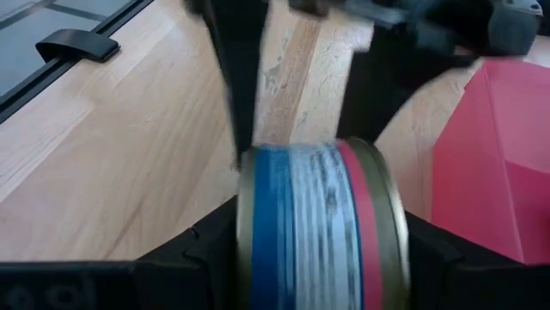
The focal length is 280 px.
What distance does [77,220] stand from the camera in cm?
13.7

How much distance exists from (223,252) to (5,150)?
0.167 m

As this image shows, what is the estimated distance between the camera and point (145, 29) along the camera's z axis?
23.6 centimetres

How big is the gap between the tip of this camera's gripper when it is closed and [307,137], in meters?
0.082

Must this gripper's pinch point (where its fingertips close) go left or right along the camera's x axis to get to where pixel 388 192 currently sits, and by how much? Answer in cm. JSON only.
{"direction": "right", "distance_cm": 2.0}

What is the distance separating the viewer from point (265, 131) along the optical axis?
0.184 m

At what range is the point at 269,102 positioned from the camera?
201mm

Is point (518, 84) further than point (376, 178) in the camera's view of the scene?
Yes

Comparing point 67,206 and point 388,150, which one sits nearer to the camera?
point 67,206

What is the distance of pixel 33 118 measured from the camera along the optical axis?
0.557ft

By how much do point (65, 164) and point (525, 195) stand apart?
0.894 feet

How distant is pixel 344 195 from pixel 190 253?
1.64 inches

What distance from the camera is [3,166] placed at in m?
0.149

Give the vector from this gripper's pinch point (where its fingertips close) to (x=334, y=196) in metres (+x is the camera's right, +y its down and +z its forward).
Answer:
(0.005, -0.007, -0.034)

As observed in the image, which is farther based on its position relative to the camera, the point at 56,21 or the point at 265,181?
the point at 56,21

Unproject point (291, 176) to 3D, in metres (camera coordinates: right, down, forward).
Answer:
(0.004, 0.006, 0.081)

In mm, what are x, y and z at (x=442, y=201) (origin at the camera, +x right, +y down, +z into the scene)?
(93, 26, 155)

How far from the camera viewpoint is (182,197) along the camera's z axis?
15.0 centimetres

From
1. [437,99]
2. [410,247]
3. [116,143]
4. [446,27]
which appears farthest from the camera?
[437,99]

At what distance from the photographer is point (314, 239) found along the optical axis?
0.225 ft

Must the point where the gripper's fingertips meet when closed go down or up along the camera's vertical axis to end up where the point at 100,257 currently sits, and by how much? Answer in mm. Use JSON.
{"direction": "down", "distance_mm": 29}

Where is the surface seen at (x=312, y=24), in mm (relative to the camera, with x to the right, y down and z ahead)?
(35, -129, 272)

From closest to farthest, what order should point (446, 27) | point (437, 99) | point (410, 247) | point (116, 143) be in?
point (410, 247) < point (446, 27) < point (116, 143) < point (437, 99)

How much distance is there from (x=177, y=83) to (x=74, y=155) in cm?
8.2

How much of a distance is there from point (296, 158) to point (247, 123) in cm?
3.1

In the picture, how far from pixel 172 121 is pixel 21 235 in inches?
3.71

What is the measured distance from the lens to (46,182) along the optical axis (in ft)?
0.481
